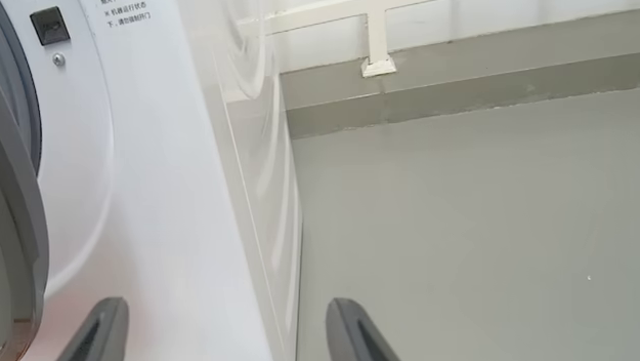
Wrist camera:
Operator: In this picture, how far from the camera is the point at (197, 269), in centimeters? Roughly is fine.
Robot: 42 centimeters
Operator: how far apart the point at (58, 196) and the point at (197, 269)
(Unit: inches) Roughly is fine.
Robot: 5 inches
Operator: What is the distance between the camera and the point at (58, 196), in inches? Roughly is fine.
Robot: 16 inches
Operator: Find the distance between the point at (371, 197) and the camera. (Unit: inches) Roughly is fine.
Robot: 37 inches
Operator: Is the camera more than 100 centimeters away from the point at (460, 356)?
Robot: No
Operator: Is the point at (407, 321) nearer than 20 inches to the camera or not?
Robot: No
